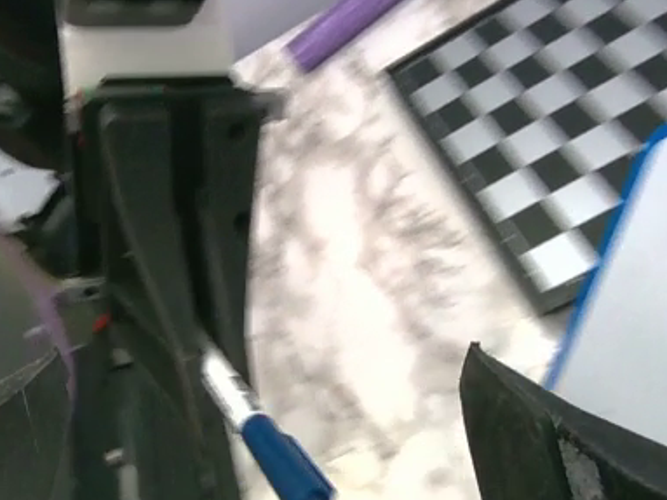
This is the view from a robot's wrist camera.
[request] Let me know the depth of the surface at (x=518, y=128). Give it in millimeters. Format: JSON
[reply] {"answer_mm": 570}
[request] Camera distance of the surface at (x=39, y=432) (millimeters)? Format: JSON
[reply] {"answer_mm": 125}
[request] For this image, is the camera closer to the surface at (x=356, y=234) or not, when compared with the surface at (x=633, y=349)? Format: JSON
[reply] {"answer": false}
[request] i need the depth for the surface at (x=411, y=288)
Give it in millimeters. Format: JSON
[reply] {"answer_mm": 551}
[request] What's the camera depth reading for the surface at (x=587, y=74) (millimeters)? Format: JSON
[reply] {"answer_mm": 572}
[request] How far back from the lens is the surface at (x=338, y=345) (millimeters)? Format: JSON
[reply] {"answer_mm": 548}
